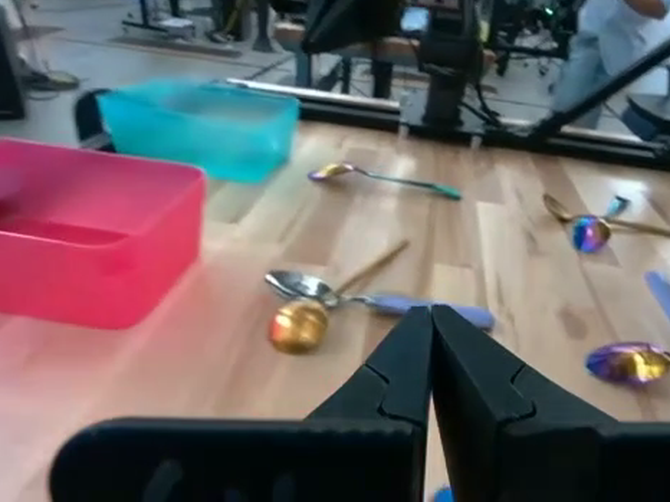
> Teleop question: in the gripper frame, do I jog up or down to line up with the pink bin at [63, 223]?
down
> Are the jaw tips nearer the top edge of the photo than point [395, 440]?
yes
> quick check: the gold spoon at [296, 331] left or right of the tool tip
left
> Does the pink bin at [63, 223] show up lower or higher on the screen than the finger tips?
higher
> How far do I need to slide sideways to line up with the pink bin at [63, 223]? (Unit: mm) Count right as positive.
-289
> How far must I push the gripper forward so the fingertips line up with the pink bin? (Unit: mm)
277
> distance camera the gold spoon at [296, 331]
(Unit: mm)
299
